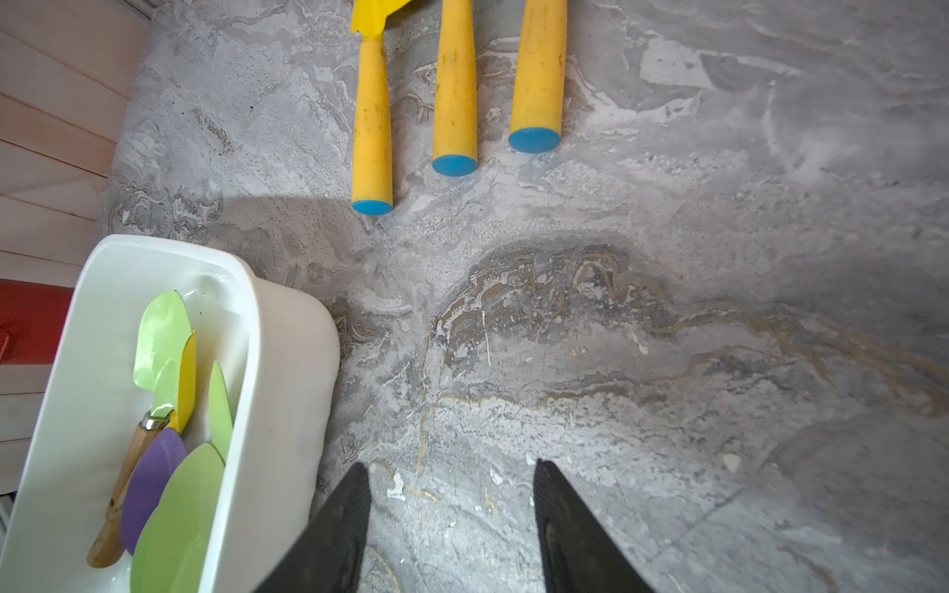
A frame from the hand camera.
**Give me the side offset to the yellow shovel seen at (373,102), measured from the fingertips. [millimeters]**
52 mm left

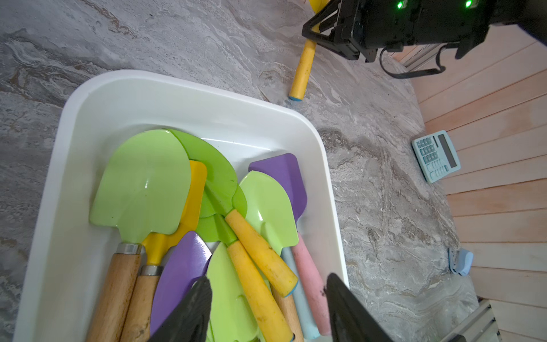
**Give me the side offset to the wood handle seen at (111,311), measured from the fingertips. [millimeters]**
122 mm left

